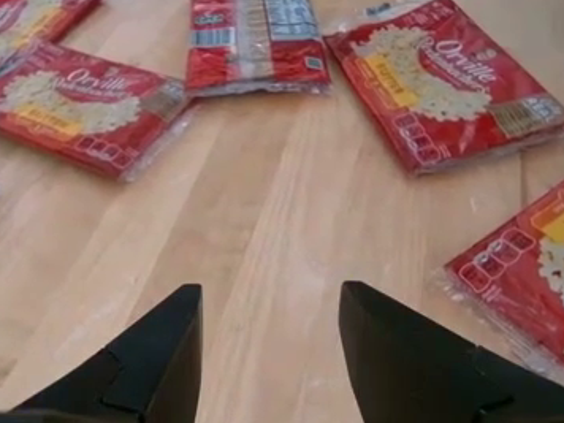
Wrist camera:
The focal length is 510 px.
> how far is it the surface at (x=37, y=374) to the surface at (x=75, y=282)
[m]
0.054 m
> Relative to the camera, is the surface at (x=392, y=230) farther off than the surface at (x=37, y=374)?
yes
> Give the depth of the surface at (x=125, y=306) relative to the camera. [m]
0.261 m
